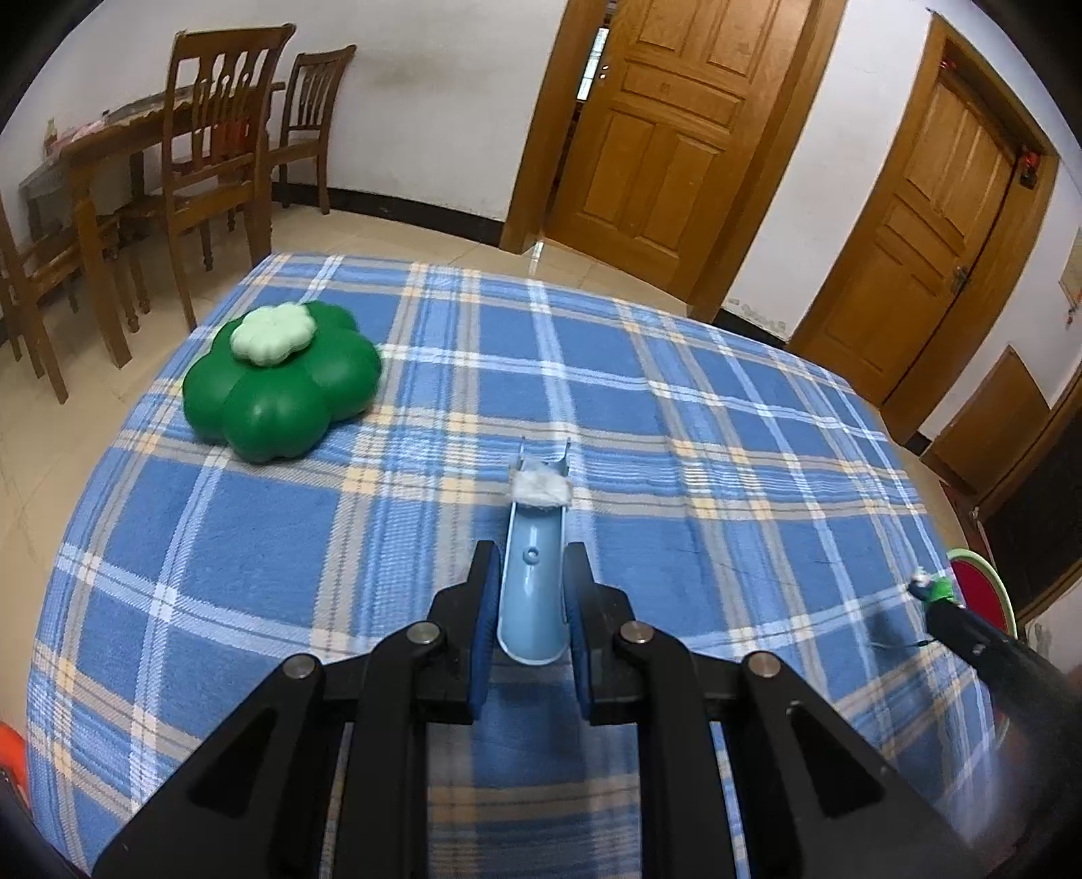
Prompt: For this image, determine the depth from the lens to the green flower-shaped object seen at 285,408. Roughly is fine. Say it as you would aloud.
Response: One hundred thirty-six millimetres.

